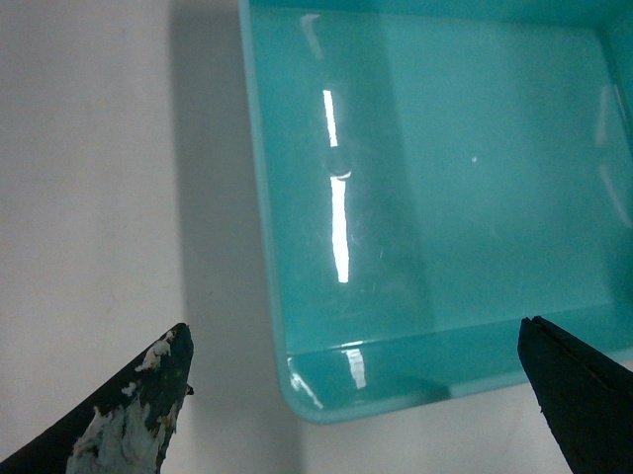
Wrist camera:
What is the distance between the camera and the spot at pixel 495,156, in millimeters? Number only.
272
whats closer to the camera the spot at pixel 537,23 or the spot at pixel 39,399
spot at pixel 39,399
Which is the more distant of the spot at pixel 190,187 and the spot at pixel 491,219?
spot at pixel 491,219
